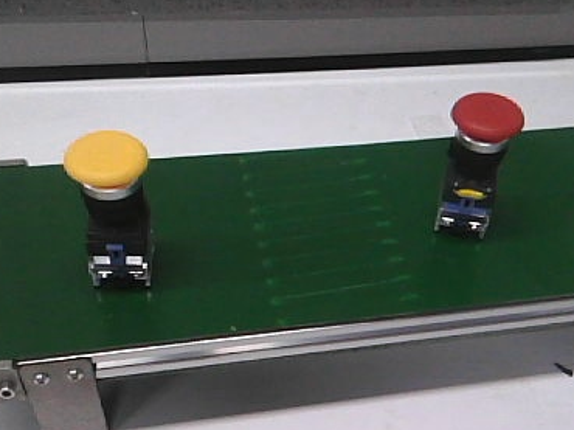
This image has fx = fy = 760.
Q1. If the robot picked up the yellow button at (x=104, y=160), would it need to carry it left or right to reach the red button at (x=491, y=118)?
A1. right

Q2. If the gripper fingers can only open to 20 millimetres, is the yellow button at (x=104, y=160) narrow enough to fit between them?
A2. No

Q3. Looking at the gripper camera image, is the red button at (x=491, y=118) narrower than 20 millimetres?
A3. No

